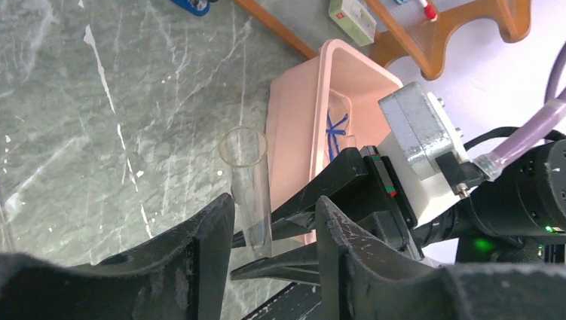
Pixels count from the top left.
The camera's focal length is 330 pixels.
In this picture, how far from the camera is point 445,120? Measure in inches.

Estimated at 6.1 inches.

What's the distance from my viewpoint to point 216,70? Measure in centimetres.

It's about 47.5 centimetres away.

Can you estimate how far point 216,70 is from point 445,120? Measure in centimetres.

It comes to 38.0 centimetres.

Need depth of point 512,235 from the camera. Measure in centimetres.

Depth: 21.7 centimetres.

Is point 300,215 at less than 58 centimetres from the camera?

Yes

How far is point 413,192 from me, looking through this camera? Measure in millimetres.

Looks like 195 millimetres.

